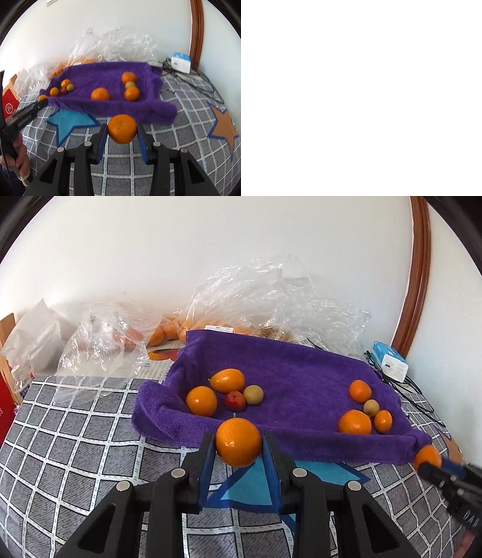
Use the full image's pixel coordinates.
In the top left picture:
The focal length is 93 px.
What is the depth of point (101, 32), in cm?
35.0
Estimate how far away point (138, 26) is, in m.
0.332
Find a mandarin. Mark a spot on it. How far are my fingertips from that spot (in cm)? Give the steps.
Where the fingertips would meet: at (123, 128), depth ≈ 12.9 cm
Mandarin: at (122, 129), depth ≈ 10.3 cm
Ahead = object depth − fingertip depth = 10.3 − 12.9 = -2.6 cm
Right of the fingertips ≈ -0.1 cm
Down from the fingertips ≈ -0.6 cm
Total distance = √(ahead² + right² + down²) = √((-2.6)² + (-0.1)² + (-0.6)²) = 2.7 cm
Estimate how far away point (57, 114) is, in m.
0.204
